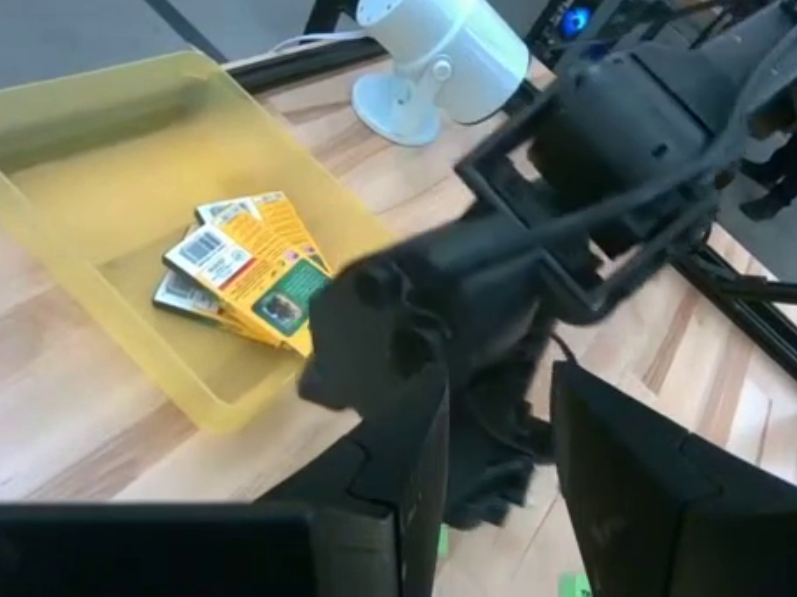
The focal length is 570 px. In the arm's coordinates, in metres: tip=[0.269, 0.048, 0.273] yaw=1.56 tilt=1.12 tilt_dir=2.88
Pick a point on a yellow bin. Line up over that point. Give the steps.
Yellow bin: at (48, 125)
Going straight down, the gripper lands: below the image
Offset right in the image: about -0.201 m
Offset up in the image: about 0.280 m
Image right, in the arm's axes = (cos(yaw), sin(yaw)) = (cos(1.56), sin(1.56)) = (0.011, 1.000)
Image up, in the arm's axes = (-sin(yaw), cos(yaw)) = (-1.000, 0.011)
Move = offset right * image right + offset up * image up = -0.201 * (0.011, 1.000) + 0.280 * (-1.000, 0.011) = (-0.282, -0.198) m
New position = tip + move = (0.269, 0.048) + (-0.282, -0.198) = (-0.013, -0.150) m
Length of the move = sqrt((-0.282)^2 + (-0.198)^2) = 0.345 m
Already lined up (within 0.02 m)? 0.345 >= 0.02, so no
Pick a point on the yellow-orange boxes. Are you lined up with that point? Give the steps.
Yellow-orange boxes: at (248, 269)
Going straight down, the gripper lands: below the image
Offset right in the image: about -0.047 m
Offset up in the image: about 0.215 m
Image right, in the arm's axes = (cos(yaw), sin(yaw)) = (cos(1.56), sin(1.56)) = (0.011, 1.000)
Image up, in the arm's axes = (-sin(yaw), cos(yaw)) = (-1.000, 0.011)
Move = offset right * image right + offset up * image up = -0.047 * (0.011, 1.000) + 0.215 * (-1.000, 0.011) = (-0.216, -0.045) m
New position = tip + move = (0.269, 0.048) + (-0.216, -0.045) = (0.053, 0.003) m
Length of the move = sqrt((-0.216)^2 + (-0.045)^2) = 0.221 m
Lined up (within 0.02 m)? 0.221 >= 0.02, so no
